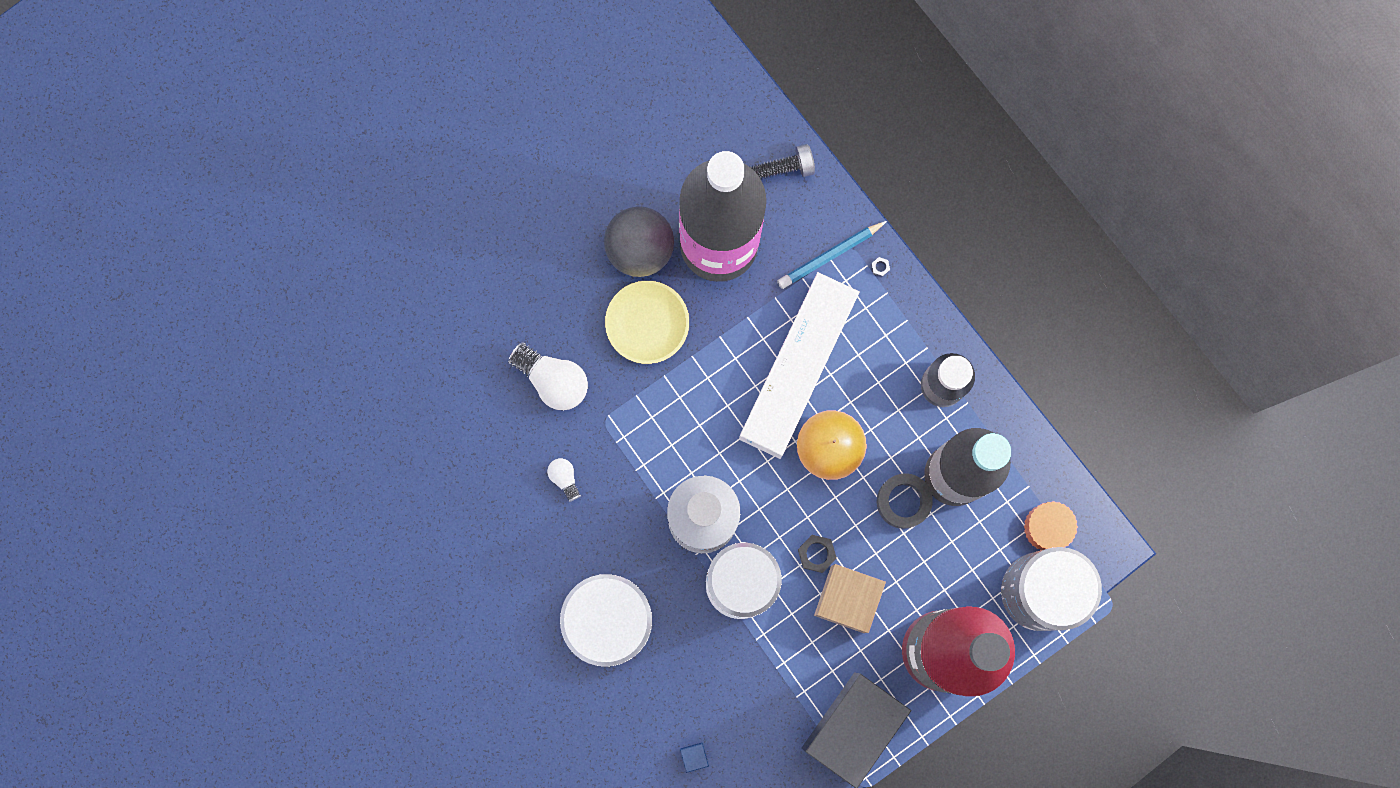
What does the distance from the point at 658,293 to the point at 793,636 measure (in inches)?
13.81

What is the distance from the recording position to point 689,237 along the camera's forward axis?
1777mm

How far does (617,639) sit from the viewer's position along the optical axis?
72.45 inches

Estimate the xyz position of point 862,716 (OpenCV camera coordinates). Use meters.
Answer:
(0.147, 0.292, 1.800)

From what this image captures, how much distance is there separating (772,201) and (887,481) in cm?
29.4

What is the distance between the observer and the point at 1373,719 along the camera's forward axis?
250.9 centimetres

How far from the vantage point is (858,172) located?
8.503 ft

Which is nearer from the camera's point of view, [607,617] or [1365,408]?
[607,617]

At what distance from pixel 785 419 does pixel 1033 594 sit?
282mm

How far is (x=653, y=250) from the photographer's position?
1861mm

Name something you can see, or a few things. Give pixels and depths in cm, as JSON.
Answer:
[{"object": "bulb", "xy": [564, 477], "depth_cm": 187.2}, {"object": "box", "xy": [798, 365], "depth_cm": 187.1}]

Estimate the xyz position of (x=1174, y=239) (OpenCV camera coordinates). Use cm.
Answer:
(56.7, -18.5, 237.9)

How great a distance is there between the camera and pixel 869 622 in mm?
1828

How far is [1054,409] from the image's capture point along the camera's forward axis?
2.555 m

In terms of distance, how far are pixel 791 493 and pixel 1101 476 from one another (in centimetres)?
77.9

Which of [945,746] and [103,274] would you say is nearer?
[103,274]

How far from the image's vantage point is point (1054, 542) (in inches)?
73.33
